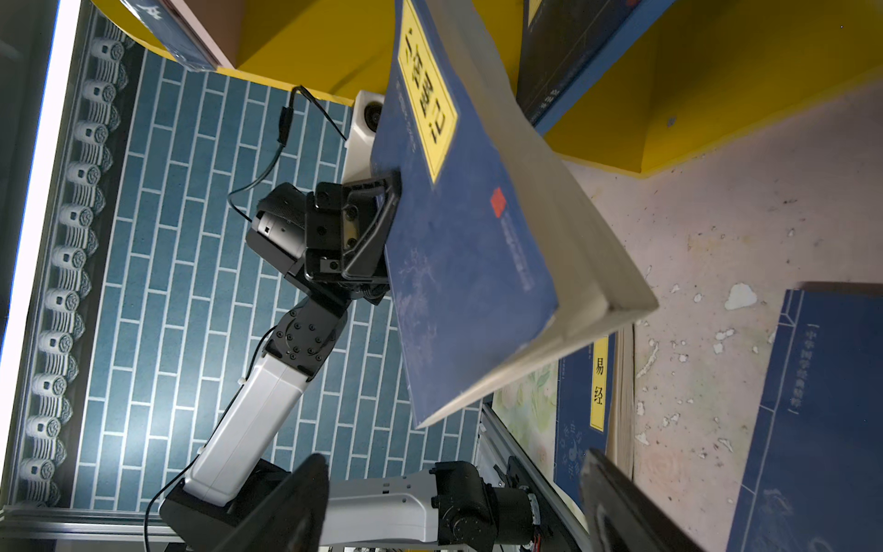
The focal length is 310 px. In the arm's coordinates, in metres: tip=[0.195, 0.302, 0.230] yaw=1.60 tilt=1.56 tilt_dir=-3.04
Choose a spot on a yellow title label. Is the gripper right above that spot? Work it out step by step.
Yellow title label: at (424, 83)
Where the gripper would land: right of the picture
Offset right in the picture ~ 0.090 m (measured parallel to the ground, though from here the point appears left of the landing spot)
Offset up in the picture ~ 0.109 m
Picture right, in the arm's axes = (cos(yaw), sin(yaw)) = (cos(1.60), sin(1.60)) = (-0.029, 1.000)
Picture up, in the arm's axes = (-sin(yaw), cos(yaw)) = (-1.000, -0.029)
Move = offset right * picture right + offset up * picture up = 0.090 * (-0.029, 1.000) + 0.109 * (-1.000, -0.029) = (-0.112, 0.087) m
Target = tip + move = (0.195, 0.302) + (-0.112, 0.087) = (0.083, 0.389) m
Length of the move = sqrt((-0.112)**2 + 0.087**2) = 0.142 m
Lined up (within 0.02 m)? 0.142 >= 0.02, so no
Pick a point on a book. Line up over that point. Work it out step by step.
Book: at (516, 278)
Where the gripper would land: right of the picture
Offset right in the picture ~ 0.055 m (measured parallel to the ground, though from here the point appears left of the landing spot)
Offset up in the picture ~ 0.015 m
Picture right, in the arm's axes = (cos(yaw), sin(yaw)) = (cos(1.60), sin(1.60)) = (-0.029, 1.000)
Picture up, in the arm's axes = (-sin(yaw), cos(yaw)) = (-1.000, -0.029)
Move = offset right * picture right + offset up * picture up = 0.055 * (-0.029, 1.000) + 0.015 * (-1.000, -0.029) = (-0.017, 0.055) m
Target = tip + move = (0.195, 0.302) + (-0.017, 0.055) = (0.178, 0.357) m
Length of the move = sqrt((-0.017)**2 + 0.055**2) = 0.058 m
Lined up to begin with (within 0.02 m)? 0.058 >= 0.02, so no
